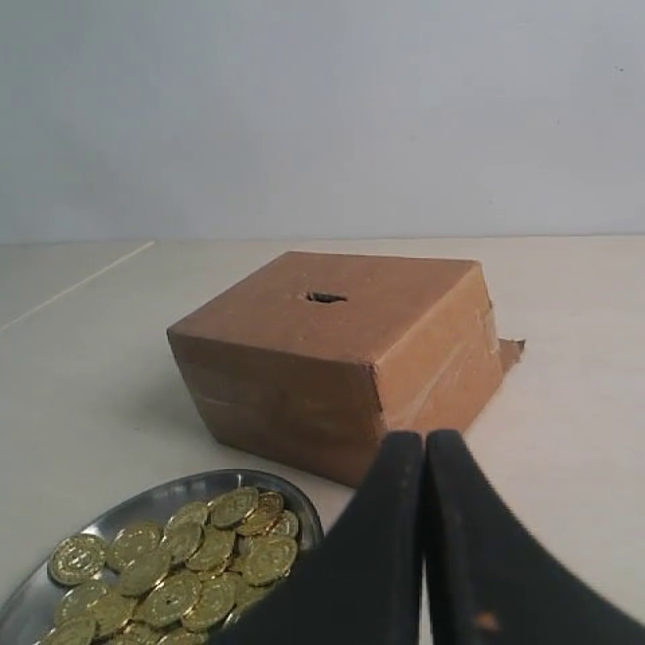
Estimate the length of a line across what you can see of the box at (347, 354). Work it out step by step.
Actual size: about 24.5 cm
Edges: (208, 427), (485, 284)
Size in the image = sqrt((485 - 208)^2 + (427 - 284)^2) = 312 px
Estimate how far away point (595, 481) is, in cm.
40.9
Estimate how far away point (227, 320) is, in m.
0.476
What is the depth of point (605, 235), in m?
0.717
